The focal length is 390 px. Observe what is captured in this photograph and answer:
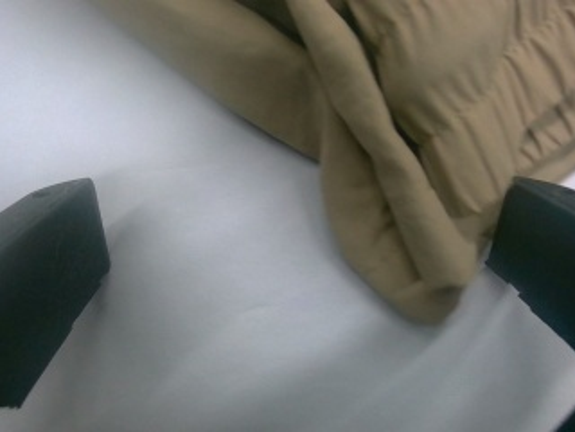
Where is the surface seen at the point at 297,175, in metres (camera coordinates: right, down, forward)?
(0.003, -0.011, 0.107)

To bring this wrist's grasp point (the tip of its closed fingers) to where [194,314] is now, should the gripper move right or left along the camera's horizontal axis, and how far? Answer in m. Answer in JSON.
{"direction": "left", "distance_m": 0.026}

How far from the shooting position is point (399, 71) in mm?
86

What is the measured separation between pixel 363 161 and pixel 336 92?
0.75 inches

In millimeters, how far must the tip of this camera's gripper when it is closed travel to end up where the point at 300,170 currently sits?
8

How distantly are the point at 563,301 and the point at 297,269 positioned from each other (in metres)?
0.057

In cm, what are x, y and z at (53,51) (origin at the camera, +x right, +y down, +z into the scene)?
(-6.5, -4.6, 10.6)

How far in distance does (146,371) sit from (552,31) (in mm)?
138

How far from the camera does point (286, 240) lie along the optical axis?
4.08 inches

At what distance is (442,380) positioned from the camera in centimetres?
10.0

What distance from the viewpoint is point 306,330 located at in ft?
0.327

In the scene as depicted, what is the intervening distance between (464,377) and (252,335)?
0.183 feet

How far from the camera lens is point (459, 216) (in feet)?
0.297

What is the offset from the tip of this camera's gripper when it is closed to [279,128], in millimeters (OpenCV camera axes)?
(-5, -19, -3)

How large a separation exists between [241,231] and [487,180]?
0.196ft

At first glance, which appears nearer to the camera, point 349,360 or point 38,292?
point 38,292

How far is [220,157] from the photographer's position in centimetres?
10.5

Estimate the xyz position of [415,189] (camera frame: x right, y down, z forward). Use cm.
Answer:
(2.9, -0.6, 8.9)

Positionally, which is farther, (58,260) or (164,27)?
(164,27)

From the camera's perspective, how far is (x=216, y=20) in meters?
0.097

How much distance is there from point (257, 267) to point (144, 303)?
30 millimetres

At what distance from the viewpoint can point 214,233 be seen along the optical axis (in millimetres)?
102

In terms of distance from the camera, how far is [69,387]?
3.70 inches

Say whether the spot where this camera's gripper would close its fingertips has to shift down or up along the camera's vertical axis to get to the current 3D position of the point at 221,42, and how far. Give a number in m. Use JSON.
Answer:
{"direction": "up", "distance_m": 0.039}
